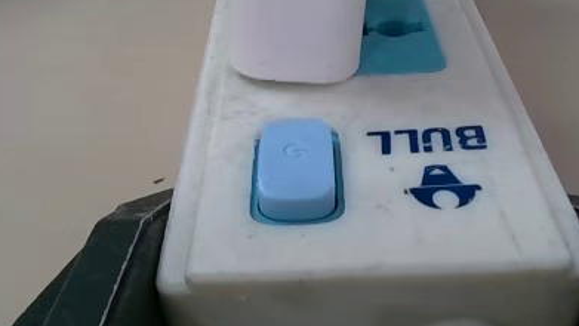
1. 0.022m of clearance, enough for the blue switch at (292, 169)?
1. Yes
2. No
1.
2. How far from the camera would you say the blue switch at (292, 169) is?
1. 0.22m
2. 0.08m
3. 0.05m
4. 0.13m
2.
